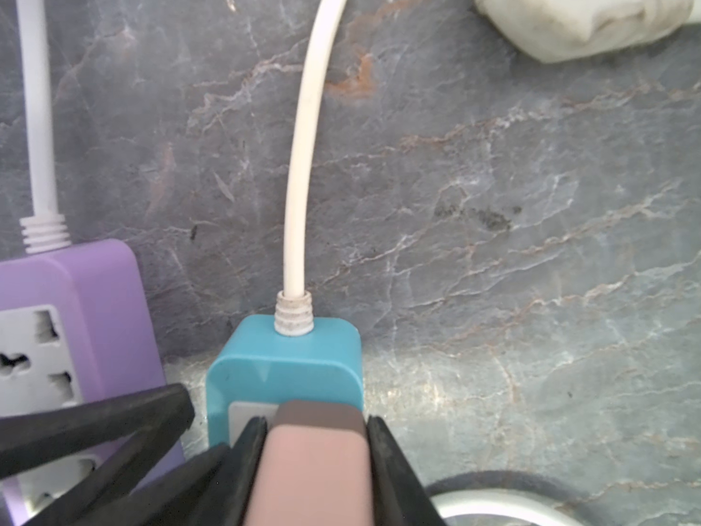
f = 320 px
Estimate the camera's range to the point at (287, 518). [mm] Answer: 63 millimeters
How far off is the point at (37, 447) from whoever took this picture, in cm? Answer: 7.3 centimeters
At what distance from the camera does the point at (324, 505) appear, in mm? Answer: 66 millimeters
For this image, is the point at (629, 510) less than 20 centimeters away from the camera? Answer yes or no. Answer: yes
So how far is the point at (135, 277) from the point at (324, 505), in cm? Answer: 10.1 centimeters
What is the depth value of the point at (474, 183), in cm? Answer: 11.5 centimeters
